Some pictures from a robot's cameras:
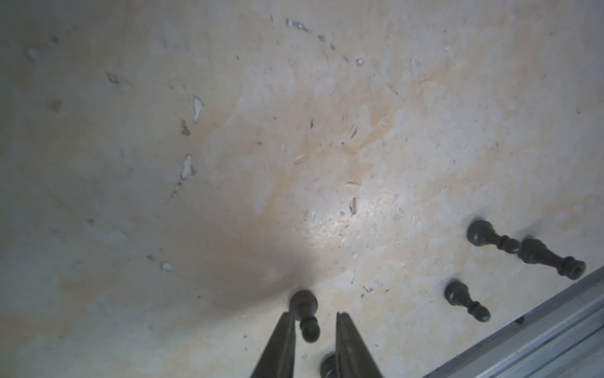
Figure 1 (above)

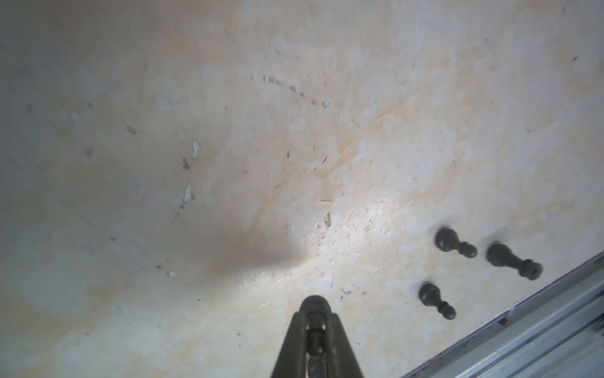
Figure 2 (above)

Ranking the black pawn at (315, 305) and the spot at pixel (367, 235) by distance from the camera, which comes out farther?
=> The spot at pixel (367, 235)
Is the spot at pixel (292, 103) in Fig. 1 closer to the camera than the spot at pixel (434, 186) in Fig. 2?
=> Yes
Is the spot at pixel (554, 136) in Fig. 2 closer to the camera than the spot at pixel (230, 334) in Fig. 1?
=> No
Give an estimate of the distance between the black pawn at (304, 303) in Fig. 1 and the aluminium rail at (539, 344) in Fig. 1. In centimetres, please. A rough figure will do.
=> 23 cm
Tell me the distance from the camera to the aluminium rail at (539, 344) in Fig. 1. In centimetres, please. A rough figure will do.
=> 18 cm
